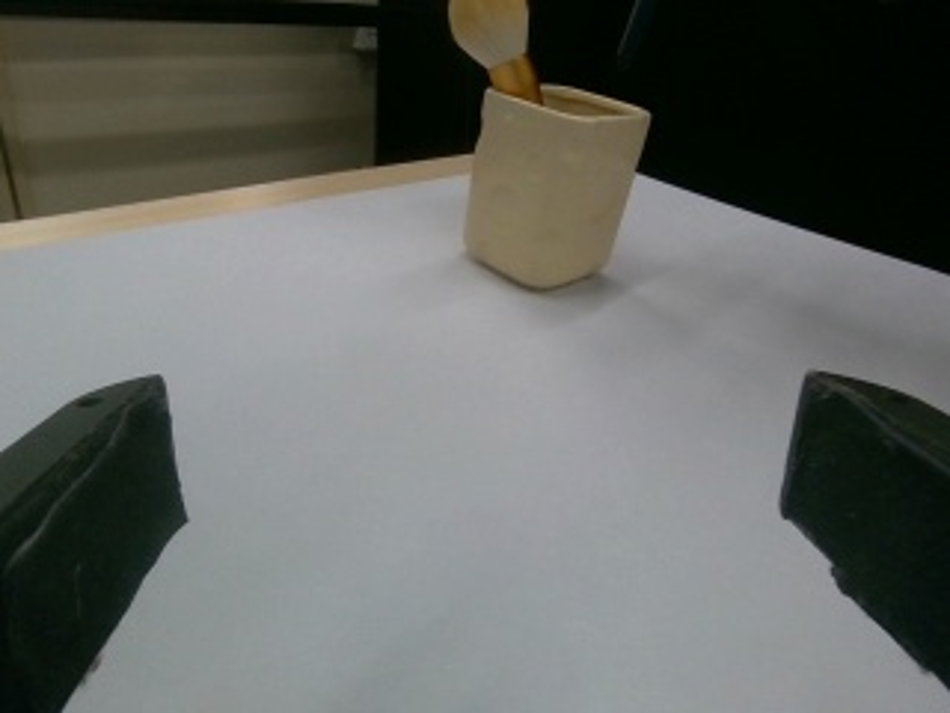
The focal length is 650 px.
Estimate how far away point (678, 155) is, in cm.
91.3
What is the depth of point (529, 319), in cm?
37.7
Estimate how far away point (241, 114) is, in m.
1.62
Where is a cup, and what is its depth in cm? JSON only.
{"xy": [556, 150], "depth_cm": 35.9}
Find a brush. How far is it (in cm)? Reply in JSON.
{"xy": [491, 40], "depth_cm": 36.0}
